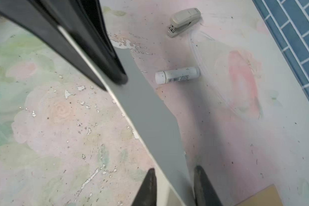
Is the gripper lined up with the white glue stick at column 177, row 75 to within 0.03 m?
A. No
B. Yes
A. No

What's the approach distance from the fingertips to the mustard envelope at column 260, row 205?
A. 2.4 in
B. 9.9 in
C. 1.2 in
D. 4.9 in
D. 4.9 in

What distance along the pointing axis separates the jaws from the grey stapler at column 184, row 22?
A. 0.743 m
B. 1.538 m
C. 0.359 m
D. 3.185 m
C. 0.359 m

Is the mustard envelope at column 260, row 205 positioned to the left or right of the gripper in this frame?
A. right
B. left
A. right

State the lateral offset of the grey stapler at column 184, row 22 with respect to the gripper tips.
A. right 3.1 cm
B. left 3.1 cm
A. right 3.1 cm

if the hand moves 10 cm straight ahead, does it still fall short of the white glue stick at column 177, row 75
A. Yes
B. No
A. Yes

